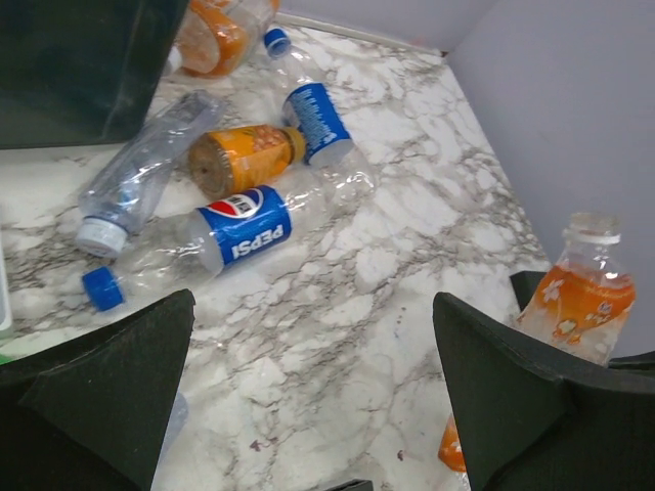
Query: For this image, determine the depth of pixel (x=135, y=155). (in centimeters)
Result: About 31.9 cm.
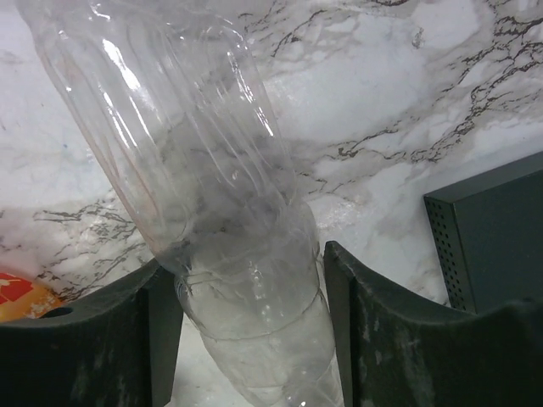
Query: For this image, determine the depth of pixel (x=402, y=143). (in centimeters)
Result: About 16.1 cm.
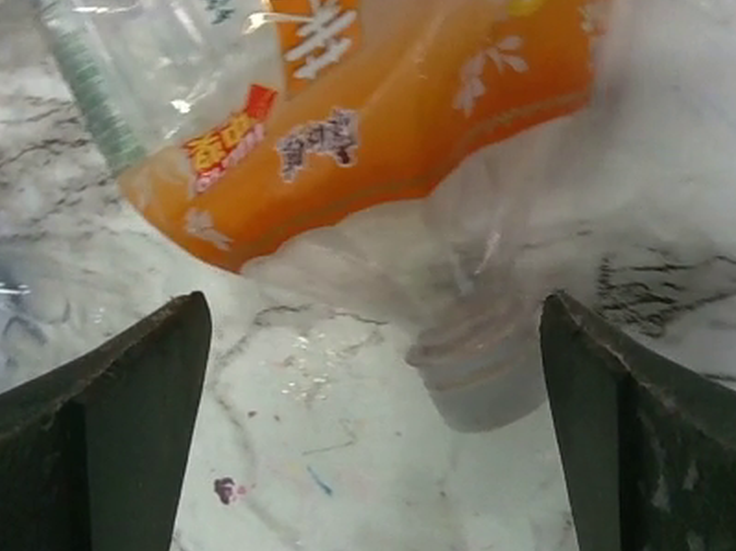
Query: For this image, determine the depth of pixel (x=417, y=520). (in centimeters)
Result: About 20.1 cm.
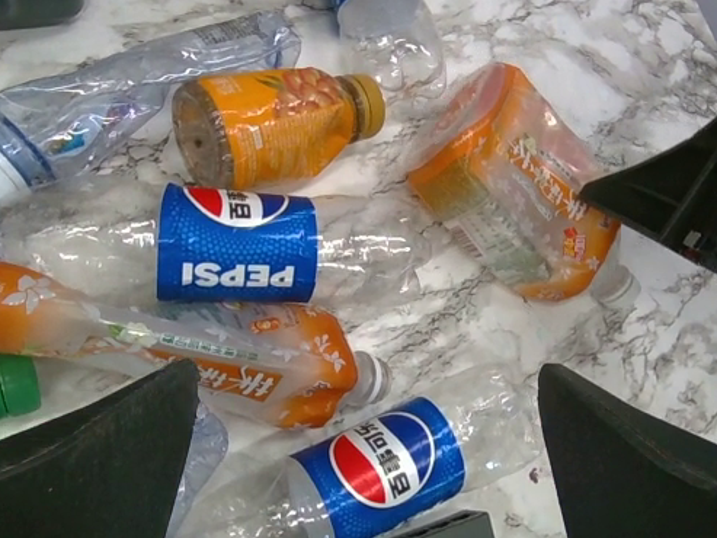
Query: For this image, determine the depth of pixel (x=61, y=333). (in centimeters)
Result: About 21.7 cm.
